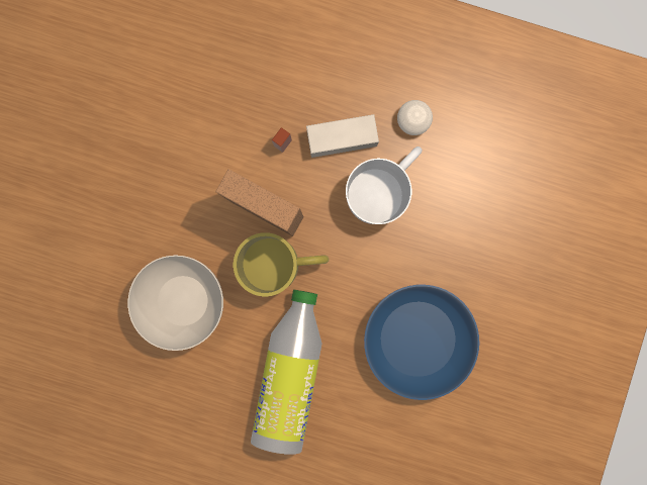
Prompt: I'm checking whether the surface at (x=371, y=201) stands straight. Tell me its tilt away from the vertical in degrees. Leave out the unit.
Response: 90

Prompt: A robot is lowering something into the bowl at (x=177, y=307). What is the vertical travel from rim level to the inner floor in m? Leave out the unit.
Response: 0.048

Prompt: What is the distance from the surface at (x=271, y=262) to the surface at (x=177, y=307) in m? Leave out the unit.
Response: 0.128

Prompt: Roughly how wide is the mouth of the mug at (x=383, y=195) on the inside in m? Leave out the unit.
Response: 0.074

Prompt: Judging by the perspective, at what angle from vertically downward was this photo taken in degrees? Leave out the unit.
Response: 2

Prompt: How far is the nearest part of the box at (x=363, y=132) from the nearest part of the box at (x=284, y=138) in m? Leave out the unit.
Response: 0.020

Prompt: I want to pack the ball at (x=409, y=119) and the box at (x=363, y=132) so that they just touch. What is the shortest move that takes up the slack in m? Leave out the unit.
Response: 0.028

